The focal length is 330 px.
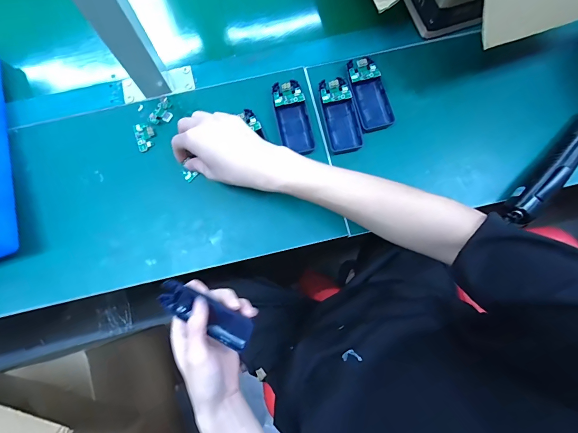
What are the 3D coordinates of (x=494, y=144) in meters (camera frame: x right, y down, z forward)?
(0.295, -0.103, 0.472)

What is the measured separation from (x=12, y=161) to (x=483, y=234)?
580 mm

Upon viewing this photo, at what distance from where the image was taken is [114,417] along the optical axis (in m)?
0.68

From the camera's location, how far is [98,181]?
0.44 m

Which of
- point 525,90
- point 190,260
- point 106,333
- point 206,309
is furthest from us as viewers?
point 106,333

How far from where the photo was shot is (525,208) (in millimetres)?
405

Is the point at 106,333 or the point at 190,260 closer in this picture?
the point at 190,260

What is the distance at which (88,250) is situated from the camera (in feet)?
1.42

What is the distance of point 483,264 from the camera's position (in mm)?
303

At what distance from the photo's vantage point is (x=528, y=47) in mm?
466

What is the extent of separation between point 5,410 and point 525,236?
623mm

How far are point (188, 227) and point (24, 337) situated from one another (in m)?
1.01

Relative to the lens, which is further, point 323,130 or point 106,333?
point 106,333

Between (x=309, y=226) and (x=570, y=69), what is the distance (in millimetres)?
443

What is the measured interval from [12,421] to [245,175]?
1.376ft

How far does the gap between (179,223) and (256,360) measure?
0.955 feet

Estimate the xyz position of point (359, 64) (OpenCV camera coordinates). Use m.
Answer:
(0.096, -0.209, 0.449)

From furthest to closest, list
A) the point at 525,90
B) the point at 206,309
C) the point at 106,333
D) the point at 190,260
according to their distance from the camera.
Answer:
1. the point at 106,333
2. the point at 525,90
3. the point at 190,260
4. the point at 206,309

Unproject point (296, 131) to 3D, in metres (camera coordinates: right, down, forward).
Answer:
(0.010, -0.115, 0.445)

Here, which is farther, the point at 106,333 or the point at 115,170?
the point at 106,333

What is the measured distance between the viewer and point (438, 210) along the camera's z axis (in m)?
0.33

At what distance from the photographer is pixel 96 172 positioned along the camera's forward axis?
44.6 centimetres

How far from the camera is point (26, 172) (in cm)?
44.2
